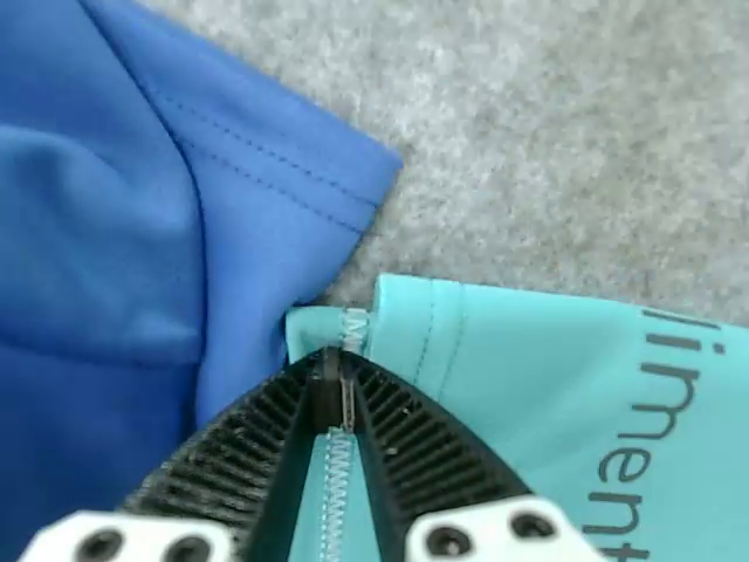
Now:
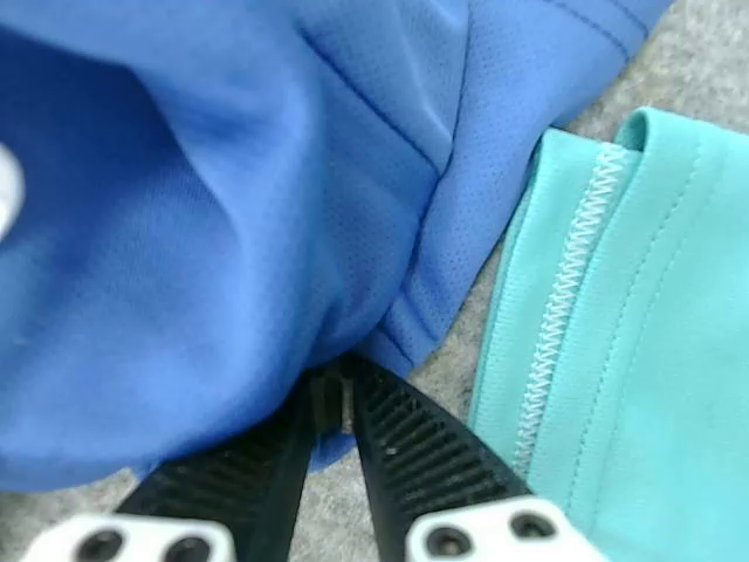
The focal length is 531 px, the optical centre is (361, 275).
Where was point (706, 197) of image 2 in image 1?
[461, 355]
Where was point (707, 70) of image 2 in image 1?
[460, 215]
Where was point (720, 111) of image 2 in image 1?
[480, 253]
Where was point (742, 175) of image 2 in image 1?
[493, 330]
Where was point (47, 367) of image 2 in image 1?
out of view
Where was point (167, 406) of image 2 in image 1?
out of view
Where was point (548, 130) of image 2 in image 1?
[292, 313]
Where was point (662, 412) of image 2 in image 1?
hidden
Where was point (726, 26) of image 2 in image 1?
[472, 169]
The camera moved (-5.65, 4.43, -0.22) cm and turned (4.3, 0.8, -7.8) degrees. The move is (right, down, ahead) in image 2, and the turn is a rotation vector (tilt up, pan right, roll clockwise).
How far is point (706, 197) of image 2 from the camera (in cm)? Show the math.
Match in image 1: (461, 355)
Lens distortion: small
Without the rotation = (461, 355) rotated by (-4.3, -0.8, 7.8) degrees = (440, 409)
Disparity in x = 440 − 706 = -266 px
Pixels from centre = 440 − 361 = 79 px
Depth = (focal length × move right − pixels from centre × move ahead) / disparity = (531 × (-5.65) − 79 × (-0.22)) / (-266) = (-3000.15 − (-17.38)) / (-266) = -2982.77 / (-266) = 11.2 cm
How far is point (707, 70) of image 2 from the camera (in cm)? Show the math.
Match in image 1: (460, 215)
Lens distortion: small
Without the rotation = (460, 215) rotated by (-4.3, -0.8, 7.8) degrees = (456, 268)
Disparity in x = 456 − 707 = -251 px
Pixels from centre = 456 − 361 = 95 px
Depth = (focal length × move right − pixels from centre × move ahead) / disparity = (531 × (-5.65) − 95 × (-0.22)) / (-251) = (-3000.15 − (-20.9)) / (-251) = -2979.25 / (-251) = 11.9 cm
